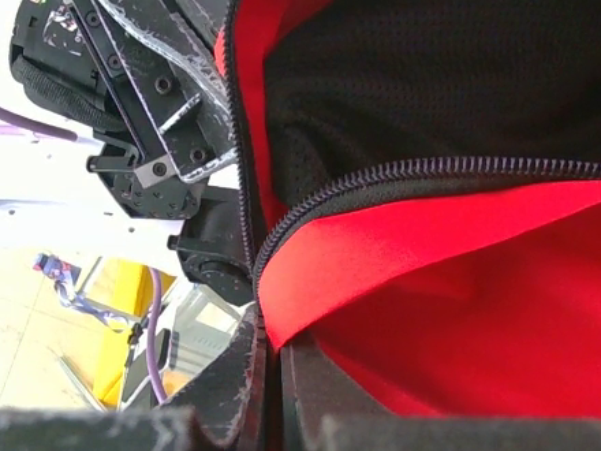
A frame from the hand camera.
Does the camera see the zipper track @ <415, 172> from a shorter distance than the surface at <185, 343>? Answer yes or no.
yes
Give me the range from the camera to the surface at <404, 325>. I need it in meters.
0.165
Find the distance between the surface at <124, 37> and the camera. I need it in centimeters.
20.3
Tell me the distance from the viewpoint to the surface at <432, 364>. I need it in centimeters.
16.5
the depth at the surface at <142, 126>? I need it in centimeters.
22.5
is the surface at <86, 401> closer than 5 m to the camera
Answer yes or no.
yes
